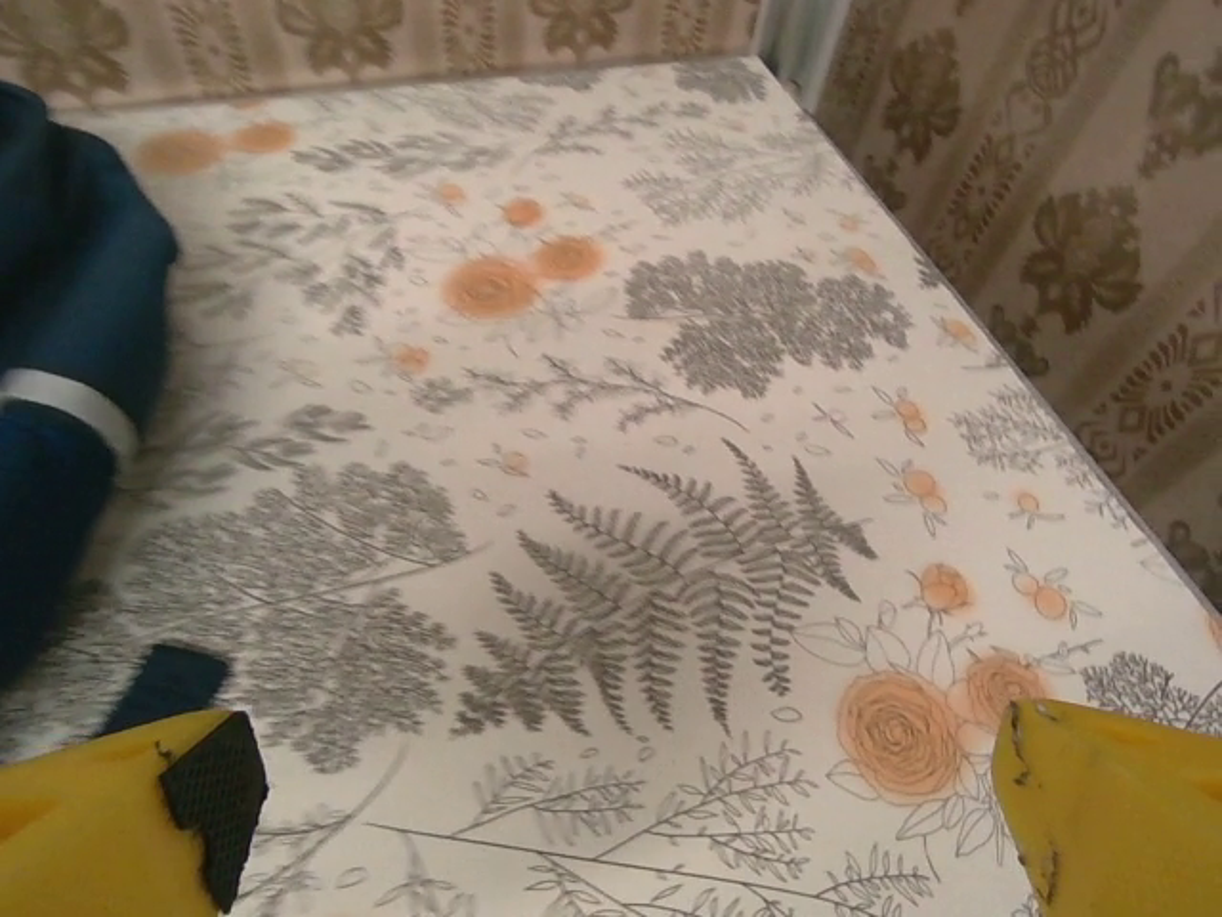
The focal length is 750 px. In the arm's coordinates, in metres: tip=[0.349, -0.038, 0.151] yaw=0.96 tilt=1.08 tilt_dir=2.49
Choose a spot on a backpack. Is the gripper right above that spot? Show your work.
Backpack: pixel (48, 287)
Going straight down, the gripper lands at: (586, 887)
Offset right in the picture ≈ -0.171 m
Offset up in the picture ≈ 0.156 m
Picture right, in the arm's axes = (cos(yaw), sin(yaw)) = (cos(0.96), sin(0.96)) = (0.574, 0.819)
Picture up, in the arm's axes = (-sin(yaw), cos(yaw)) = (-0.819, 0.574)
Move = offset right × picture right + offset up × picture up = -0.171 × (0.574, 0.819) + 0.156 × (-0.819, 0.574) = (-0.226, -0.051) m
New position = tip + move = (0.349, -0.038) + (-0.226, -0.051) = (0.123, -0.089) m
Distance to move = √((-0.226)² + (-0.051)²) = 0.232 m
Lined up (within 0.02 m)? 0.232 ≥ 0.02, so no
